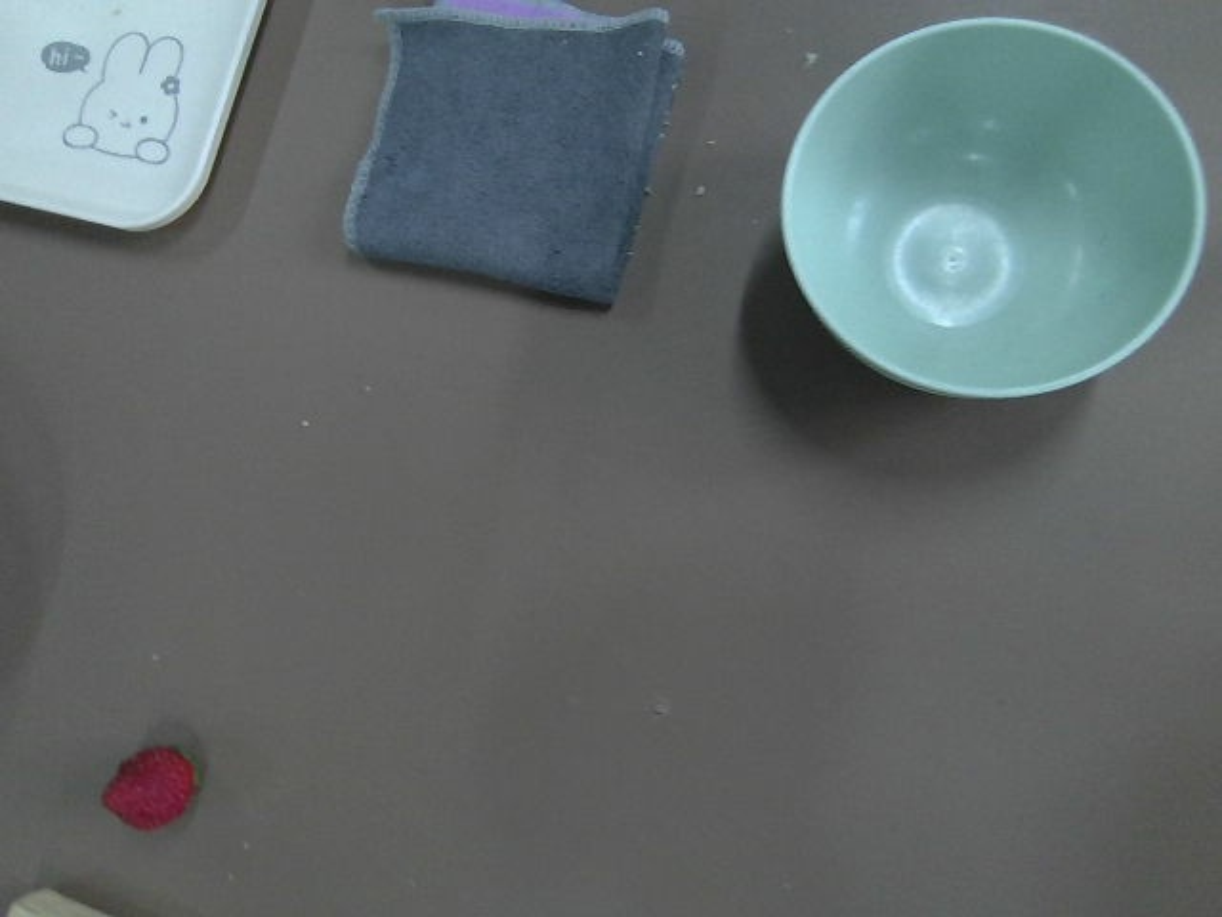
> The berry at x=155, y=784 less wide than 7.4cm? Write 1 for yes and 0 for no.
1
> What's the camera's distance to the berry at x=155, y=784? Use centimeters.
35cm.
